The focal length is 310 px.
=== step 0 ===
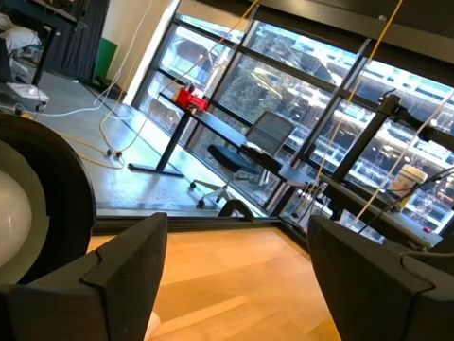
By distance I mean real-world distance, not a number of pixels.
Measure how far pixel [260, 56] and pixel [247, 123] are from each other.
87 cm

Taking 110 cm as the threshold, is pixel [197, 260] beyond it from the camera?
no

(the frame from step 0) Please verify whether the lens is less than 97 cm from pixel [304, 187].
no

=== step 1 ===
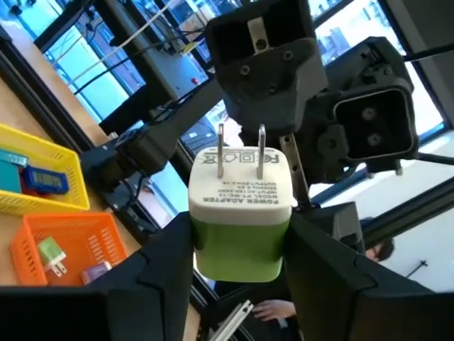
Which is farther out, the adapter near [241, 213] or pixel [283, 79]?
pixel [283, 79]

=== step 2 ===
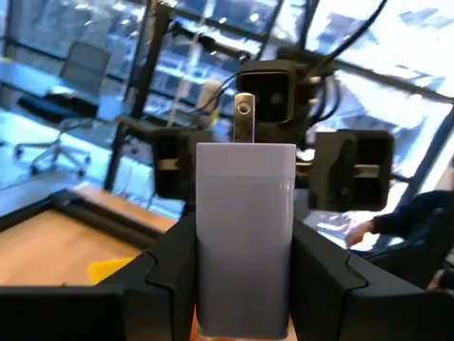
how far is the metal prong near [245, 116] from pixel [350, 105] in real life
341 cm

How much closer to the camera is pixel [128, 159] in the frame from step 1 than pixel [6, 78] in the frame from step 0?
221 cm

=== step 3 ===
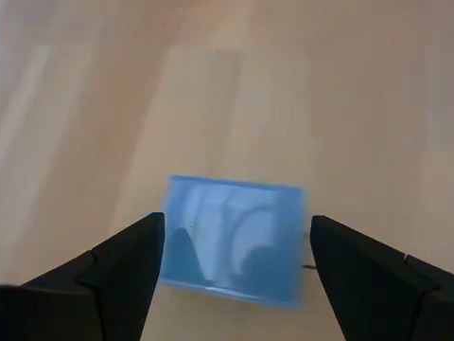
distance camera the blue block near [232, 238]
11 cm

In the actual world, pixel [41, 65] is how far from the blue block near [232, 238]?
17 cm

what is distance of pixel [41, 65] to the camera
19 cm

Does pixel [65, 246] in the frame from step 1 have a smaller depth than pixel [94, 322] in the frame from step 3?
no

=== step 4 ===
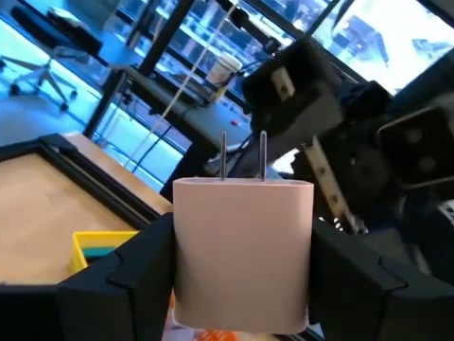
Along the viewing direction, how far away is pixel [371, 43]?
310 cm

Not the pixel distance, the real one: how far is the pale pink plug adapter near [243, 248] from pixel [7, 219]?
49 cm

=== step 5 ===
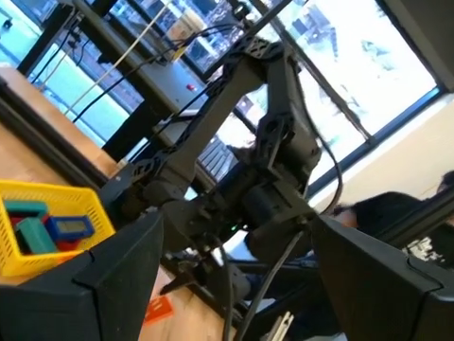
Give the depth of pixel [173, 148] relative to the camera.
53 cm

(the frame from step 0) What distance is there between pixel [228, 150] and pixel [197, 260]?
276 cm

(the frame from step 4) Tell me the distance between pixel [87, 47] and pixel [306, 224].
191 cm

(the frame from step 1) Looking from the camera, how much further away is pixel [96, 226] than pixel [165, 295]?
41 cm

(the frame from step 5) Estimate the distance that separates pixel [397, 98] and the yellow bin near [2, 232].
367 cm

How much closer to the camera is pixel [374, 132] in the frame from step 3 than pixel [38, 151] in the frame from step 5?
36 cm

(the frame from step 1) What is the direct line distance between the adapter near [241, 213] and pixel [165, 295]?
4 cm

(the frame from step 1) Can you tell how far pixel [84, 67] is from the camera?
234 cm

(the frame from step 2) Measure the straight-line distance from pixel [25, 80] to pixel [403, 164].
346 cm

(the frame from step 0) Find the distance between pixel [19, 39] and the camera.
273 cm

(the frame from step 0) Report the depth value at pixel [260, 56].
396 cm

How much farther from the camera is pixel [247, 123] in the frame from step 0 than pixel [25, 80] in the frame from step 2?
200 cm

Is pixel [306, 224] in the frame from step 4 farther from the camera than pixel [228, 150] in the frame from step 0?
no

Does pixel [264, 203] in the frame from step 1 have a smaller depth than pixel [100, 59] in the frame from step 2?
yes

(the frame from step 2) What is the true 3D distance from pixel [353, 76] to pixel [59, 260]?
326 cm

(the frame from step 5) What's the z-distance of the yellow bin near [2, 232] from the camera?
33 cm

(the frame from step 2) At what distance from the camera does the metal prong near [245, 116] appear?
11 cm

